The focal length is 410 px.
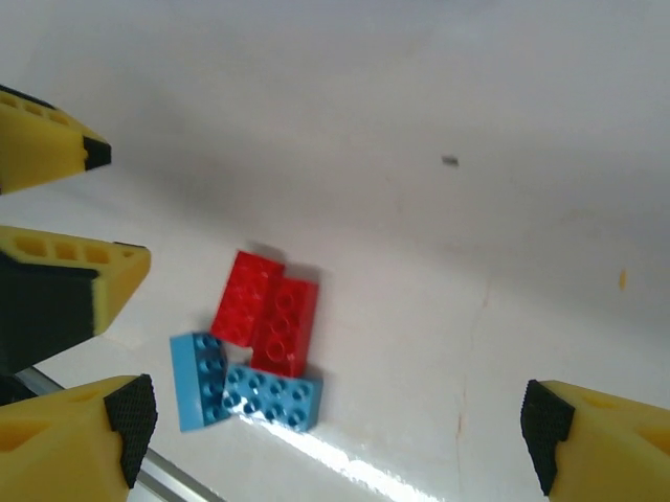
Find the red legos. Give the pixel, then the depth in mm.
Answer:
[269,312], 275 mm

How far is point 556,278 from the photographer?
0.242 m

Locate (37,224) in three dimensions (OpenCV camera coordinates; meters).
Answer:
(-0.283, -0.026, 0.389)

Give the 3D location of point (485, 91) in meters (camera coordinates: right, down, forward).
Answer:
(0.103, -0.108, 0.276)

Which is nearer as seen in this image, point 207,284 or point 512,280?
point 512,280

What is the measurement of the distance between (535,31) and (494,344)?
208 millimetres

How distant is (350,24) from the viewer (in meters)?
0.319

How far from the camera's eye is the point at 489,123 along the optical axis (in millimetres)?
271

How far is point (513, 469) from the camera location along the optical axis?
0.231 meters

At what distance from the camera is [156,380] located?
31.7 cm

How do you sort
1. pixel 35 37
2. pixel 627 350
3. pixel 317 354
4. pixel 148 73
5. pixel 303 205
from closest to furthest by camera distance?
pixel 627 350 → pixel 317 354 → pixel 303 205 → pixel 148 73 → pixel 35 37

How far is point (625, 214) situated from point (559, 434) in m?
0.208

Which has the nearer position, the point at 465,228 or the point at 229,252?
the point at 465,228

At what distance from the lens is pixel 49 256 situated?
0.505 feet

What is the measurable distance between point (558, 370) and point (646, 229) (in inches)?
3.73

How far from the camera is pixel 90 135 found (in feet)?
0.780

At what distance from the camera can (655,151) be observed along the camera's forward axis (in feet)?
0.779

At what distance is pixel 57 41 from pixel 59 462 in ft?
1.669
